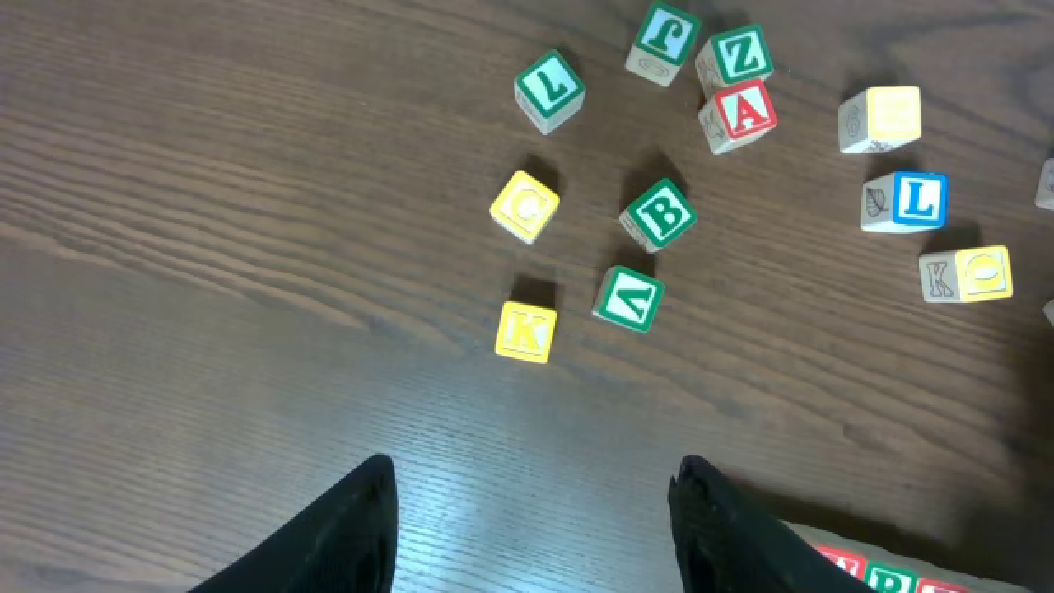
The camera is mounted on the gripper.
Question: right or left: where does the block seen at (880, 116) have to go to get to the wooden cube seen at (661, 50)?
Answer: left

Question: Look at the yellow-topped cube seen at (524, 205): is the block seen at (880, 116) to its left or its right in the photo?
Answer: right

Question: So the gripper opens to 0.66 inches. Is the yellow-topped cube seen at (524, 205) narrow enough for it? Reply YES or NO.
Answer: NO

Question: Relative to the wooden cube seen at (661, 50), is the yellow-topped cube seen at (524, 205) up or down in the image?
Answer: down

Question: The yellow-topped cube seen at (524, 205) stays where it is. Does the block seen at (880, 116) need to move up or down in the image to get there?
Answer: down

